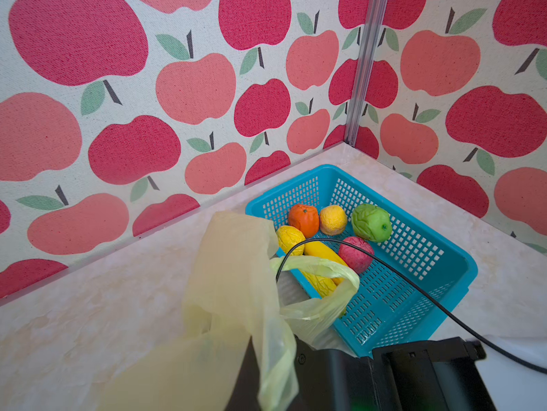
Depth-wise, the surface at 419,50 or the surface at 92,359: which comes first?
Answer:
The surface at 92,359
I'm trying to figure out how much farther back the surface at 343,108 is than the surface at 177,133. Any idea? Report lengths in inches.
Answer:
11.2 inches
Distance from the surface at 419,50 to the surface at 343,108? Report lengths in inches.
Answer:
10.0 inches
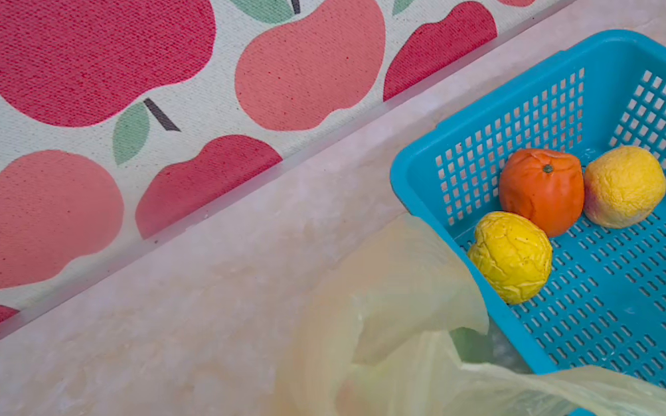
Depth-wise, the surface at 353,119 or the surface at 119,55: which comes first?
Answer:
The surface at 119,55
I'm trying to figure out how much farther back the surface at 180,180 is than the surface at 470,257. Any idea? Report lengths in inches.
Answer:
7.0 inches
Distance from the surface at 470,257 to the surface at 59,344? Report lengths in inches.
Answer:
16.4 inches
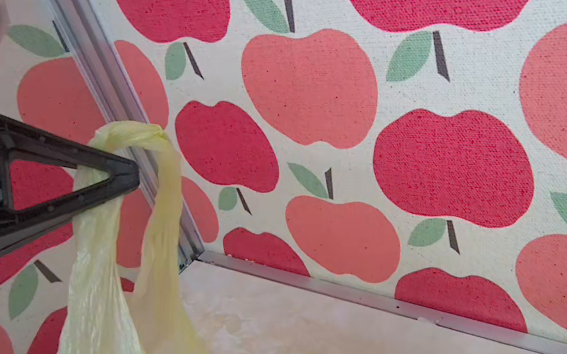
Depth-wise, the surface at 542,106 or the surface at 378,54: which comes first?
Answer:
The surface at 542,106
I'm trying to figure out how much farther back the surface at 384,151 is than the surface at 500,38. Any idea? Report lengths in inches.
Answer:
5.3 inches
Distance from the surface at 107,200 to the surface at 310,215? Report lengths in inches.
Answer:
15.0 inches
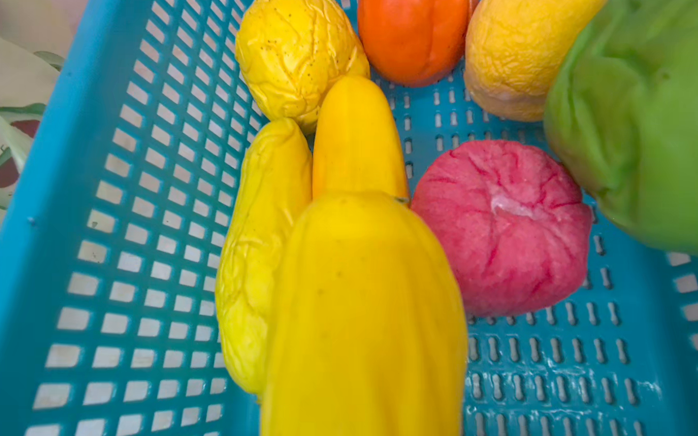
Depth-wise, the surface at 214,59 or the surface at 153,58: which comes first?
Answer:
The surface at 153,58
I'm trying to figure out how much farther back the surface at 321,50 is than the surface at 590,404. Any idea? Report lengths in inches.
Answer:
1.3 inches
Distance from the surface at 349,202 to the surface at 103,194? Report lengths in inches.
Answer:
4.3 inches
